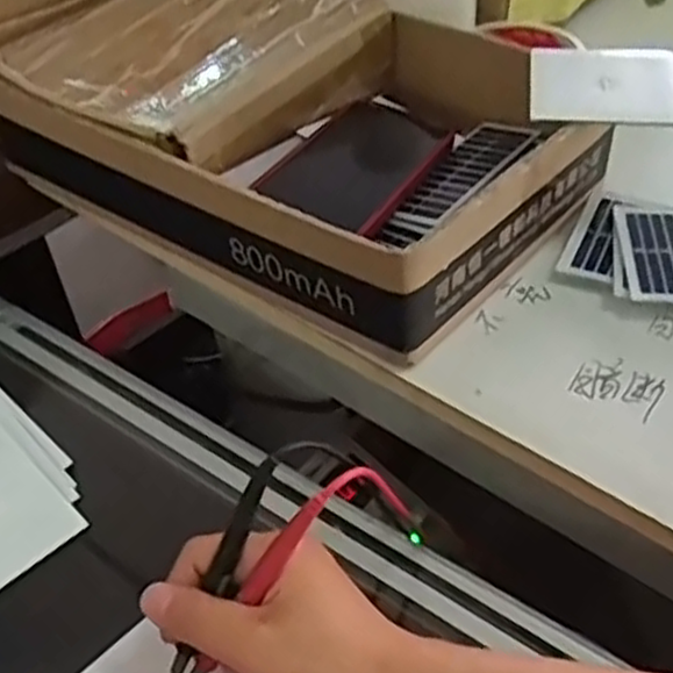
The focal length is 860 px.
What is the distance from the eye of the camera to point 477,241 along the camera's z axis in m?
0.450

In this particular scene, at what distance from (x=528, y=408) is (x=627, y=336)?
8.0 centimetres

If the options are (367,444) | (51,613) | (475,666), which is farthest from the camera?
(367,444)

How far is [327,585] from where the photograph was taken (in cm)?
36.9

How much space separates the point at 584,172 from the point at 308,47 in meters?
0.199

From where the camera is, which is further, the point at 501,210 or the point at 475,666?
the point at 501,210

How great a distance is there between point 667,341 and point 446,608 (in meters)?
0.192

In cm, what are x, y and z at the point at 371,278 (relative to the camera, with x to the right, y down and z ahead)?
(1.8, -2.9, 43.1)

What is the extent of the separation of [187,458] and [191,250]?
12.7cm

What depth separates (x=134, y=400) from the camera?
0.550 metres

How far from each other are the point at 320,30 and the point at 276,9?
62 mm

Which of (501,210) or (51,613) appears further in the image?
(51,613)

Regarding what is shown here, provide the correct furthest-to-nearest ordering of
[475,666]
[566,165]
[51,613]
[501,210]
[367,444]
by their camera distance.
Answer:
[367,444] > [51,613] > [566,165] > [501,210] > [475,666]

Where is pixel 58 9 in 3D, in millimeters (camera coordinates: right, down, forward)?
(-199, -234, 648)

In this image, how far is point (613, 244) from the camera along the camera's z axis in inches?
20.06

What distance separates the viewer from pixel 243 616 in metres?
0.353

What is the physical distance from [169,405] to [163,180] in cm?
13.8

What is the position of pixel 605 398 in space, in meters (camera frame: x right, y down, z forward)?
(0.140, 0.032, 0.439)

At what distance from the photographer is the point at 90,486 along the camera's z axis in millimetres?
610

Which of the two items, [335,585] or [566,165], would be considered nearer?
[335,585]

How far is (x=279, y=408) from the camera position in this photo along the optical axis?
2.279 ft

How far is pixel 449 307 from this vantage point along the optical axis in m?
0.465

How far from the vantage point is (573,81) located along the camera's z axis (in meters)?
0.516
